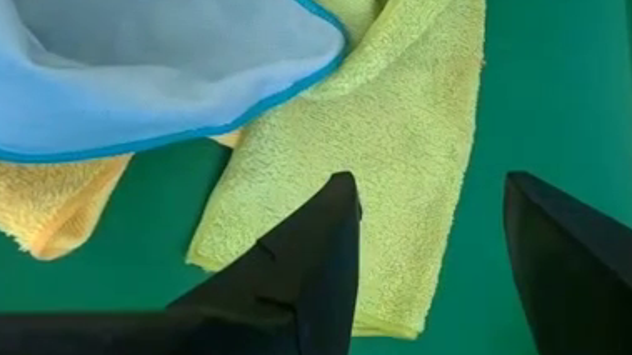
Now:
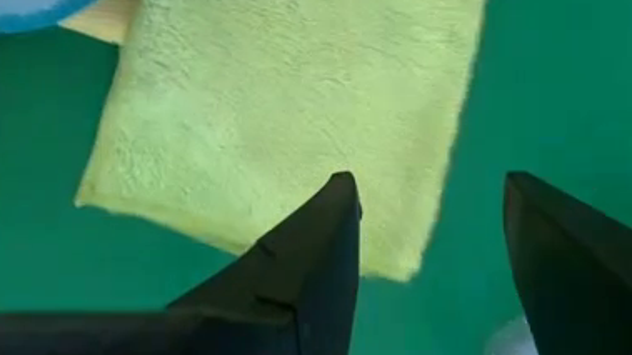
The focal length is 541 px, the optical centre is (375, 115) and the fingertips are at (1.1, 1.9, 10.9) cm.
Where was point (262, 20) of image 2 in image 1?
[325, 135]
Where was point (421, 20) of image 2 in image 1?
[431, 141]
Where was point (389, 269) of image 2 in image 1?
[400, 328]
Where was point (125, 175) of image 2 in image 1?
[220, 244]
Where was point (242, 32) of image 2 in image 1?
[313, 143]
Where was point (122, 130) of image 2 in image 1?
[223, 210]
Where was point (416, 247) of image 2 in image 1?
[421, 312]
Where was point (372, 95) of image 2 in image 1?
[394, 193]
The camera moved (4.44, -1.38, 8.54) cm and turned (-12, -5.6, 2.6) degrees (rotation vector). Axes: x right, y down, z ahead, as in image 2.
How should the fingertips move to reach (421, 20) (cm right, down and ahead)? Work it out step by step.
Same point in image 1: (431, 141)
Lens distortion: small
With the camera's turn undone = (431, 141) rotated by (12, 5.6, -2.6) degrees = (485, 22)
Disparity in x = 485 - 421 = 64 px
Pixels from centre = 485 - 375 = 110 px
Depth = (focal length * move right - pixels from centre * move ahead) / disparity = (541 * 4.44 - 110 * 8.54) / 64 = (2402.04 - 939.4) / 64 = 1462.64 / 64 = 22.9 cm
Right of the camera = (x - centre x) * depth / focal length = (421 - 375) * 22.9 / 541 = 1.9 cm
Down from the camera = (y - centre y) * depth / focal length = (20 - 115) * 22.9 / 541 = -4.0 cm
Offset = (right, down, depth) - fingertips = (1.9, -4.0, 22.9) - (1.1, 1.9, 10.9) = (0.8, -5.9, 12.0) cm
Would the fingertips close on that exact spot? no
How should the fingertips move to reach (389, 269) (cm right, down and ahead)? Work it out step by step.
Same point in image 1: (400, 328)
Lens distortion: small
With the camera's turn undone = (400, 328) rotated by (12, 5.6, -2.6) degrees = (457, 204)
Disparity in x = 457 - 389 = 68 px
Pixels from centre = 457 - 375 = 82 px
Depth = (focal length * move right - pixels from centre * move ahead) / disparity = (541 * 4.44 - 82 * 8.54) / 68 = (2402.04 - 700.28) / 68 = 1701.76 / 68 = 25.0 cm
Right of the camera = (x - centre x) * depth / focal length = (389 - 375) * 25.0 / 541 = 0.6 cm
Down from the camera = (y - centre y) * depth / focal length = (269 - 115) * 25.0 / 541 = 7.1 cm
Offset = (right, down, depth) - fingertips = (0.6, 7.1, 25.0) - (1.1, 1.9, 10.9) = (-0.5, 5.2, 14.1) cm
Would the fingertips close on that exact spot? no
